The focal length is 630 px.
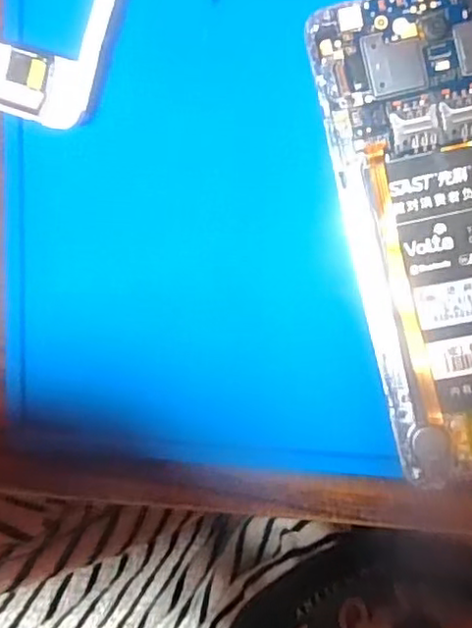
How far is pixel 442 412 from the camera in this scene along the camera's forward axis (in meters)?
0.183

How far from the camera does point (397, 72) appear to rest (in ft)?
0.539

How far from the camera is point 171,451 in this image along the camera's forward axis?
216mm

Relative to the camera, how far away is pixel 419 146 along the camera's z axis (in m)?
0.167

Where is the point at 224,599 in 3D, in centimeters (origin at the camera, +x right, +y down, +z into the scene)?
(-0.5, 17.5, 43.6)

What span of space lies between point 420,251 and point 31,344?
5.01 inches

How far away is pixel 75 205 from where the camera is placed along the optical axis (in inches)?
8.03

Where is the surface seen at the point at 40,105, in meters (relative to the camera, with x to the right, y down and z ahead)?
(-0.060, -0.064, 0.190)

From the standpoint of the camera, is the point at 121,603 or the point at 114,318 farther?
the point at 121,603

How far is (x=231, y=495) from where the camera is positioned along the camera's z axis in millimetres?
212

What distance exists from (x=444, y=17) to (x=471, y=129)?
32 mm

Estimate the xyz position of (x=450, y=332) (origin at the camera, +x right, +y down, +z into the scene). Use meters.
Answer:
(0.061, 0.005, 0.179)

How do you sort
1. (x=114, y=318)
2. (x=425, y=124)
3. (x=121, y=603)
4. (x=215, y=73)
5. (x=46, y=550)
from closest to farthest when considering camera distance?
(x=425, y=124), (x=215, y=73), (x=114, y=318), (x=46, y=550), (x=121, y=603)

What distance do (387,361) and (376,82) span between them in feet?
0.261

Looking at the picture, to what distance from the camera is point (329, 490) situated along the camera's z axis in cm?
20.4

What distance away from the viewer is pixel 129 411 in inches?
8.56

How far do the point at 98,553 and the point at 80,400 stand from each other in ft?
0.690

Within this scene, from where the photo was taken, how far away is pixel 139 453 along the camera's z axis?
217 mm

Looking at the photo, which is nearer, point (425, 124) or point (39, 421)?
point (425, 124)

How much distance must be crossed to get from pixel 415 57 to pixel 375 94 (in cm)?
1.5

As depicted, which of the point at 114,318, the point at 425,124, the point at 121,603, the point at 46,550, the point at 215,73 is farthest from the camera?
the point at 121,603

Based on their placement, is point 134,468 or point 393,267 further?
point 134,468

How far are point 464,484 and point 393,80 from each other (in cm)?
11.8
